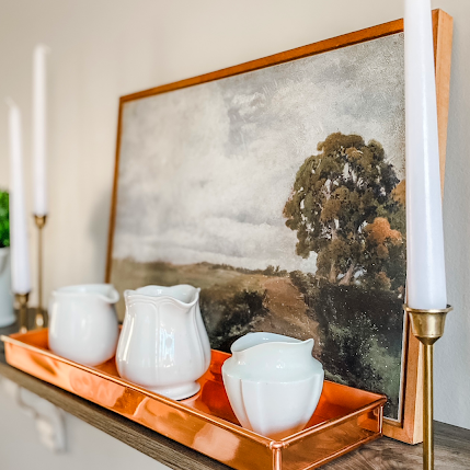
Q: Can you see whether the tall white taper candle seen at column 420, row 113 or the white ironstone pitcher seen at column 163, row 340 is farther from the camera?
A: The white ironstone pitcher.
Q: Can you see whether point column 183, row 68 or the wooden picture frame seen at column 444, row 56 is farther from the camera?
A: Point column 183, row 68.
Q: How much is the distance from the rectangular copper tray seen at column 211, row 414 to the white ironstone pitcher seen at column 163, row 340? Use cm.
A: 7.0 cm.
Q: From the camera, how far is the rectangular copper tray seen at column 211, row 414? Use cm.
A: 62.9 cm.
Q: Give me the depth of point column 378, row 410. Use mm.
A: 595 mm.
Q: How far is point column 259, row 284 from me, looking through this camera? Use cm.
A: 72.0 cm.
